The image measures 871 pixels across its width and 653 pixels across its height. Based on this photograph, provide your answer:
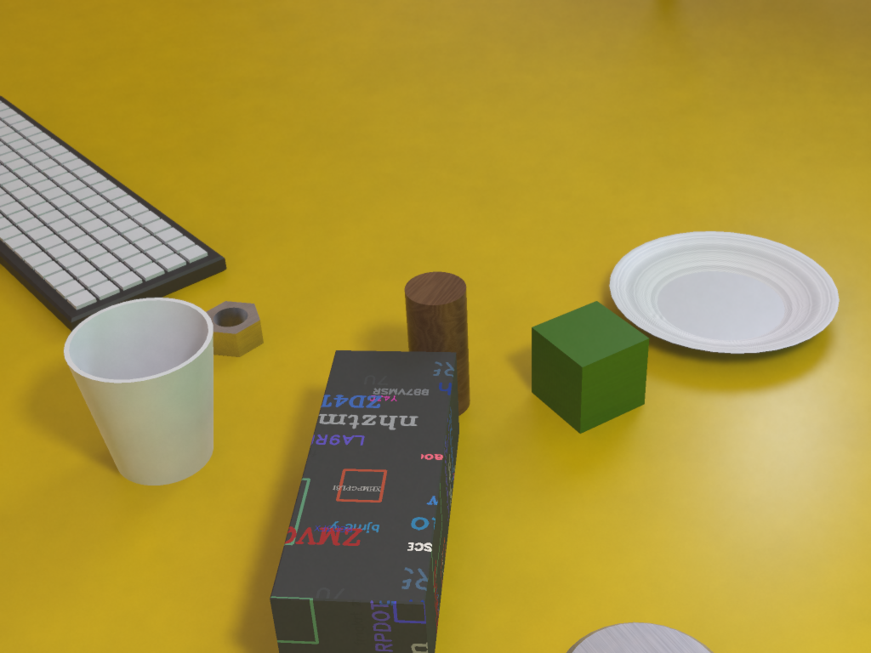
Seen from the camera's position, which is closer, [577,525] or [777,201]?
[577,525]

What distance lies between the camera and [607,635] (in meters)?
0.581

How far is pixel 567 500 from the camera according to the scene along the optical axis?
711 millimetres

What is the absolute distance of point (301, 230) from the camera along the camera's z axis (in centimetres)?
98.9

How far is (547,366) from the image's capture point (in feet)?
2.518

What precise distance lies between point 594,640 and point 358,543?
0.125 m

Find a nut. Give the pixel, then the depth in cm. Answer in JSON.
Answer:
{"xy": [236, 328], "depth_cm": 83.9}

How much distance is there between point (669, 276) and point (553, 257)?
0.309 ft

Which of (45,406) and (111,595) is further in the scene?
(45,406)

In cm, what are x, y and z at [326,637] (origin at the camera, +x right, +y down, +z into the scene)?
(-5.3, 15.2, 58.5)

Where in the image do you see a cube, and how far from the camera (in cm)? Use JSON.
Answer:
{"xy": [589, 366], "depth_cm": 73.3}

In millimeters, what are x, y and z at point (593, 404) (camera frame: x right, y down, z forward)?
(99, 49, 754)

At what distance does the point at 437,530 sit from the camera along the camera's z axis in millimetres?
626

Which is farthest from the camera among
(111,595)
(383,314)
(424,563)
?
(383,314)

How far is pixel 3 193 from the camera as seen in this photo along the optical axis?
40.55 inches

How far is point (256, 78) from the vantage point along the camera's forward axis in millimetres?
1257

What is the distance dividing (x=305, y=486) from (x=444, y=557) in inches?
3.63

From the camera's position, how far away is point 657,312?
0.860m

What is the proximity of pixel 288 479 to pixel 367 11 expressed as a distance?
81.7 cm
